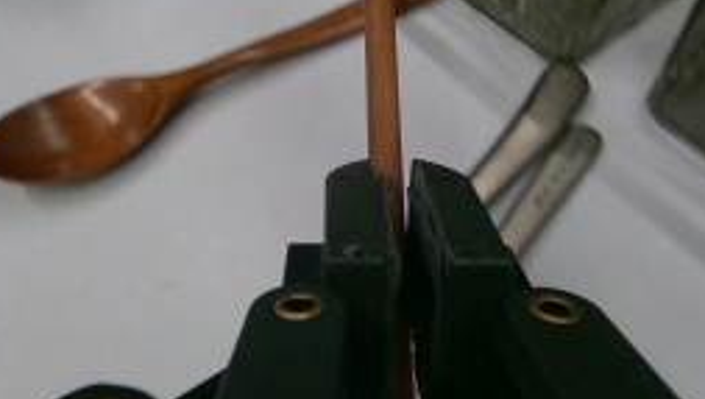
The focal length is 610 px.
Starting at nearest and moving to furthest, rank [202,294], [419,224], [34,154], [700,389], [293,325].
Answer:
1. [293,325]
2. [419,224]
3. [700,389]
4. [202,294]
5. [34,154]

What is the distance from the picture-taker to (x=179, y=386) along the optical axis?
17.3 centimetres

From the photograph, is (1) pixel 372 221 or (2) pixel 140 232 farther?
(2) pixel 140 232

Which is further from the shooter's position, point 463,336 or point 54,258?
point 54,258

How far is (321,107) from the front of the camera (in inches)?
8.67

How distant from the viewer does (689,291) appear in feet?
0.578

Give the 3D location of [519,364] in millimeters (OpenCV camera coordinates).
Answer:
(17, 17, 65)

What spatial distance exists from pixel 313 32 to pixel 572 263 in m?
0.125

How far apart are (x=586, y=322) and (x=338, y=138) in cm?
15.2

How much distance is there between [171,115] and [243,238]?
6.3 cm

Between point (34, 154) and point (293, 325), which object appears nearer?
point (293, 325)

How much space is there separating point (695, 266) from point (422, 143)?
89 millimetres

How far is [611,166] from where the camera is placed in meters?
0.199

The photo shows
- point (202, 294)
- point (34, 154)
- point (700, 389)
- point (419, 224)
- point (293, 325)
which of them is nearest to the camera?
point (293, 325)

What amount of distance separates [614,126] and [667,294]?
5.9cm

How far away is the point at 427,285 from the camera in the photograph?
0.266 ft

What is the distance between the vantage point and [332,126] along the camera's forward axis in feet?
0.706

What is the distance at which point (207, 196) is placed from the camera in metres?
0.205

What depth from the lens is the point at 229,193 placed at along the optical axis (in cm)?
20.5

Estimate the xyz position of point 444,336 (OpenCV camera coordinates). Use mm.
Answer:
(11, 17, 76)

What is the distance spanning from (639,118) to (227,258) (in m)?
0.145

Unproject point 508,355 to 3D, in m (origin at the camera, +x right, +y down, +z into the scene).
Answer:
(0.017, 0.017, 0.068)

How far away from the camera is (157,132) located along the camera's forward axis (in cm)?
22.2
